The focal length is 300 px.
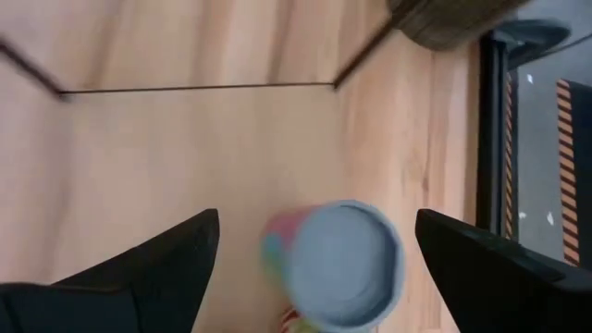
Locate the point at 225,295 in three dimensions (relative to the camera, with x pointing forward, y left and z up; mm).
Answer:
(210, 48, -89)

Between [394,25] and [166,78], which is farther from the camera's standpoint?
[394,25]

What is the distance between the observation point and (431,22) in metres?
0.313

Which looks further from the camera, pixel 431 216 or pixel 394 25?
pixel 394 25

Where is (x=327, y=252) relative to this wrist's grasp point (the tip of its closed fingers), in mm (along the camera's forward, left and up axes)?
(41, -7, -24)

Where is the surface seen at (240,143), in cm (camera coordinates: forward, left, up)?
(23.1, 4.0, 1.9)

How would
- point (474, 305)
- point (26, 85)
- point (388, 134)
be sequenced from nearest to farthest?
1. point (474, 305)
2. point (26, 85)
3. point (388, 134)

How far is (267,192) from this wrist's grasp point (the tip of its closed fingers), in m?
0.124

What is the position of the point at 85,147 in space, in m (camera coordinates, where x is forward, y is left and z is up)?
(0.204, 0.142, 0.014)

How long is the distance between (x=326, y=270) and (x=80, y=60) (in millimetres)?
265

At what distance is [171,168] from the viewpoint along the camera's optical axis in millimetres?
216

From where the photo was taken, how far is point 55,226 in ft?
0.751

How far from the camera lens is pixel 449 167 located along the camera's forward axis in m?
0.327

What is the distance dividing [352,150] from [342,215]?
0.155 m

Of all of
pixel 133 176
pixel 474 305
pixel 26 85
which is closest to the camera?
pixel 474 305

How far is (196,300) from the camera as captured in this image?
86 mm

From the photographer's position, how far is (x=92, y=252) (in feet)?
0.641

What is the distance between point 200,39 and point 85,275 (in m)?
0.267

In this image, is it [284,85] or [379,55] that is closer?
[284,85]

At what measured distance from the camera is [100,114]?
0.210 metres

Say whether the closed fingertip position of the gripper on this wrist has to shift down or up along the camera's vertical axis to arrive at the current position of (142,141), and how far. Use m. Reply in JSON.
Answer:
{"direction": "up", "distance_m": 0.038}

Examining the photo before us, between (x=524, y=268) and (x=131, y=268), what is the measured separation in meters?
0.084

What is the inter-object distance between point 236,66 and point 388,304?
0.236 m

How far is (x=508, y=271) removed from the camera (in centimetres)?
6.8

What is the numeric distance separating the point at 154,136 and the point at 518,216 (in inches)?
14.36

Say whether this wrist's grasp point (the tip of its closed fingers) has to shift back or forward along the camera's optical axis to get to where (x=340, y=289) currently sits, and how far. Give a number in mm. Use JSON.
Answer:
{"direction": "forward", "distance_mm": 42}

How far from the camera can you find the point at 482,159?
334 mm
